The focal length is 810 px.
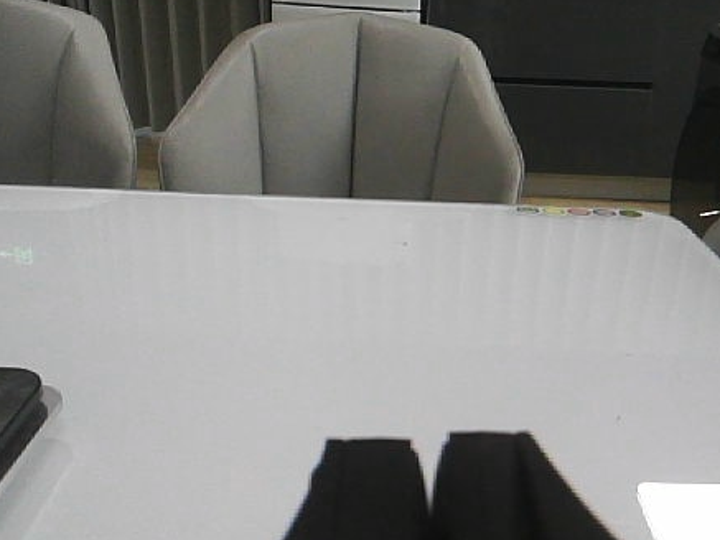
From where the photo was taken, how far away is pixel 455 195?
110.0 centimetres

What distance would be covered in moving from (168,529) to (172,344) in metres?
0.193

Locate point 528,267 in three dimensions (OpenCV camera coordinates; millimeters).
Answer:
(151, -2, 720)

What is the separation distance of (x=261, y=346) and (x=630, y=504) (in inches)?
10.58

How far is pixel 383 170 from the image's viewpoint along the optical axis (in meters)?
1.171

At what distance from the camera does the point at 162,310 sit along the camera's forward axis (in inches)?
24.41

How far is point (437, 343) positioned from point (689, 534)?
0.226 metres

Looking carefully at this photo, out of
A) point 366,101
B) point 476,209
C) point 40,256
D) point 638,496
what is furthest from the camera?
point 366,101

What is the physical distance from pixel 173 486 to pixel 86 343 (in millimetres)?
181

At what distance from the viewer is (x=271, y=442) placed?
46.3 centimetres

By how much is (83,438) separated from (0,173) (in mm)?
835

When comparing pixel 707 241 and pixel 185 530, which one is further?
pixel 707 241

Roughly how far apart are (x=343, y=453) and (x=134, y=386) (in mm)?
418

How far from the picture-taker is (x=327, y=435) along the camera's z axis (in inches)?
18.50

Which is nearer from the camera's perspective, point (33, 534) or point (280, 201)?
point (33, 534)

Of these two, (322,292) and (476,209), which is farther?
(476,209)

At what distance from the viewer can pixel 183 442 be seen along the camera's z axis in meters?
0.462

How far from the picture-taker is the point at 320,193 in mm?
1188

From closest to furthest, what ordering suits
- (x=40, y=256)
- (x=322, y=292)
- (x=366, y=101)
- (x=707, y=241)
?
(x=322, y=292) → (x=40, y=256) → (x=707, y=241) → (x=366, y=101)

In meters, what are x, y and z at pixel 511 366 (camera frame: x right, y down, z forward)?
(0.104, 0.066, 0.551)

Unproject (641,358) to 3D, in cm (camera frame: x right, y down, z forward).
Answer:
(20.1, 6.3, 56.8)

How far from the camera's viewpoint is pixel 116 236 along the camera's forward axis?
76.4 cm

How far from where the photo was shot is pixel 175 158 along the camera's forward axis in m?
1.090
